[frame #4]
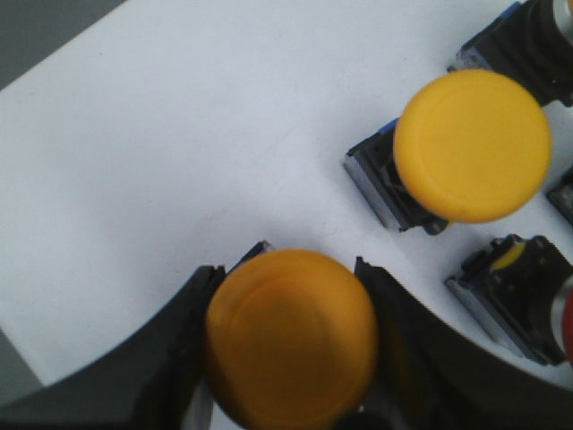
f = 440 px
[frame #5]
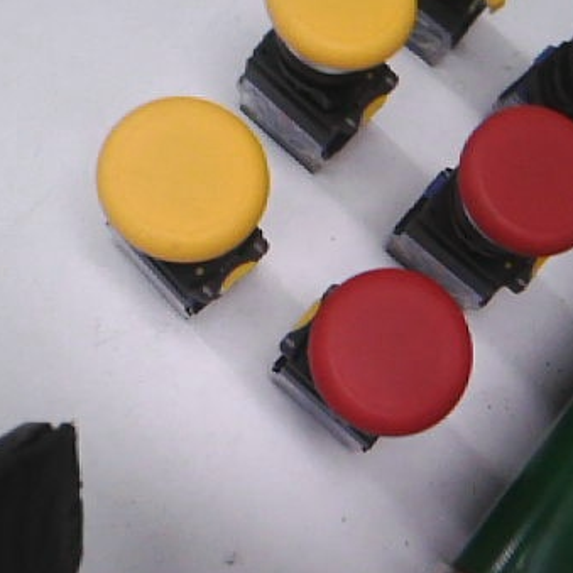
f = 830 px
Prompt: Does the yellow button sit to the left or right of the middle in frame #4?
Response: right

